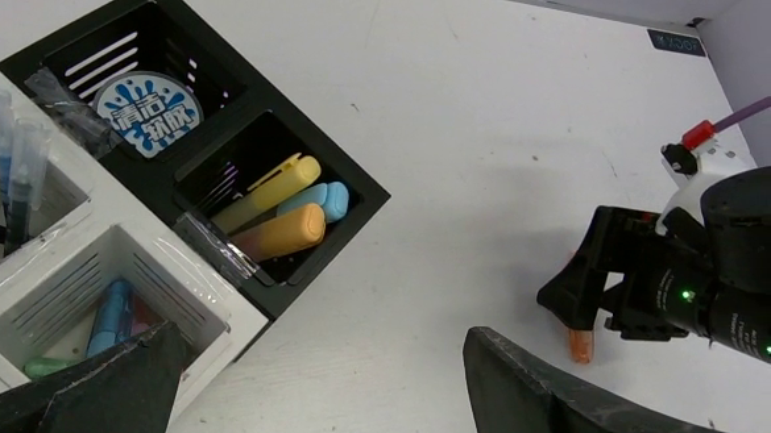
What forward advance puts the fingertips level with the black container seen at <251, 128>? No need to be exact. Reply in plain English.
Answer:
The approach depth from the fingertips to the black container seen at <251, 128> is about 17 centimeters.
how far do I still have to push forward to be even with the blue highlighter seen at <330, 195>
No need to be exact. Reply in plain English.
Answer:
Moving straight along its axis, the tool tip reaches the level of the blue highlighter seen at <330, 195> after 14 centimeters.
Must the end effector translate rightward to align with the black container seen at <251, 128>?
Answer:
No.
